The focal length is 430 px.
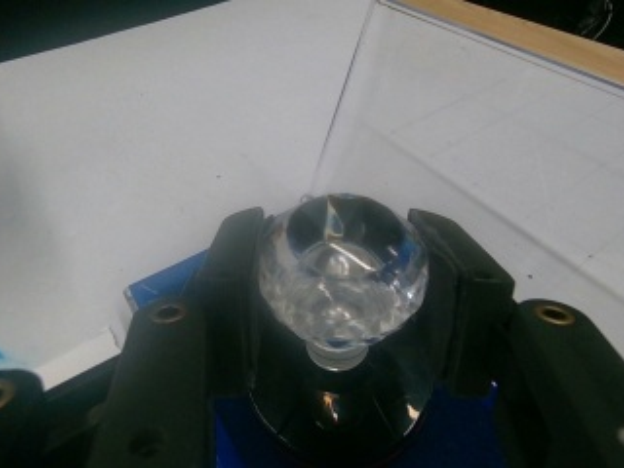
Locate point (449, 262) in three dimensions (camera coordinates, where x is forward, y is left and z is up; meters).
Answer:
(0.078, -0.025, -0.005)

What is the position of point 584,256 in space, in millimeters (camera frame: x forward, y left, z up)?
(181, -115, -10)

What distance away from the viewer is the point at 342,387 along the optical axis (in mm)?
92

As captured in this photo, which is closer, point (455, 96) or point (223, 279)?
point (223, 279)

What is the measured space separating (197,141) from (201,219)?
0.225 ft

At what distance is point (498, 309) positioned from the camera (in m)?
0.07

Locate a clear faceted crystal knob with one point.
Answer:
(342, 260)

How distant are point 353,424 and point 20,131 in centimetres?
28.4

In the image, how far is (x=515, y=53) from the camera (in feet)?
1.04

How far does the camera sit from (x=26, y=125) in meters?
0.27

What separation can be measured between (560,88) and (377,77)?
119mm

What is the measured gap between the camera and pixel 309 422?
8.9 cm

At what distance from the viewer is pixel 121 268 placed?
0.604 ft

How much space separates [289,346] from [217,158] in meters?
0.16

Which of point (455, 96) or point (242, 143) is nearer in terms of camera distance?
point (242, 143)

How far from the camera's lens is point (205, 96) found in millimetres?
287

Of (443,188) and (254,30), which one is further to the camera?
(254,30)

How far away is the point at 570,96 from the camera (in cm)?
27.2
